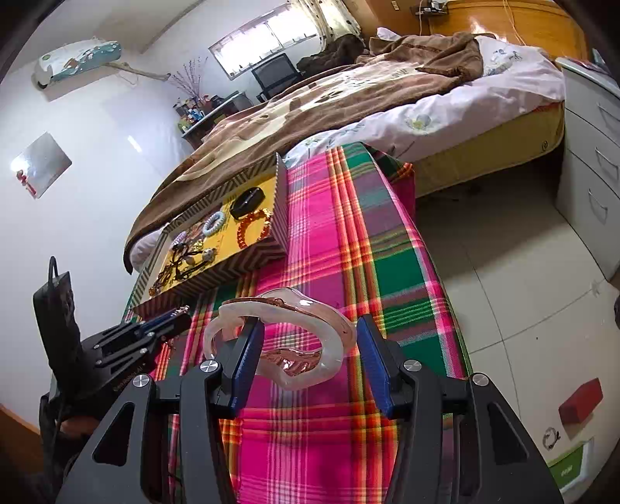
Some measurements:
Query: Estimate depth: the spot at column 407, row 276. Use centimeters. Roughly is fine. Format: JSON
Result: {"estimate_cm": 18}
Query: For this image, determine the depth of the spot at column 311, row 232. Use centimeters. Roughly is fine. Format: JSON
Result: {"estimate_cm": 27}
Query: Tell me if the spot at column 426, row 283 is nearer to the camera than 7 cm. Format: JSON
Result: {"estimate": false}
Query: the spot at column 431, row 94 or the spot at column 214, row 99 nearer to camera
Format: JSON
Result: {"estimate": "spot at column 431, row 94"}
Query: is the spot at column 248, row 65 closer than 400 cm to the camera
Format: JSON
Result: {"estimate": true}
Query: Estimate the distance from the camera to the spot at column 287, row 73. Use centimeters. Roughly is fine. Format: JSON
Result: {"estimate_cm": 195}
Query: Find the real distance, not the image one, between the spot at column 431, row 94 and the spot at column 287, row 73. Use centimeters. Roughly is fine. Format: JSON
Result: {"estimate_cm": 216}
Query: Measure the spot at column 407, row 276 to the spot at column 248, row 65, straight line. Use centimeters. Roughly is fine. Format: JSON
Result: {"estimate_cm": 294}
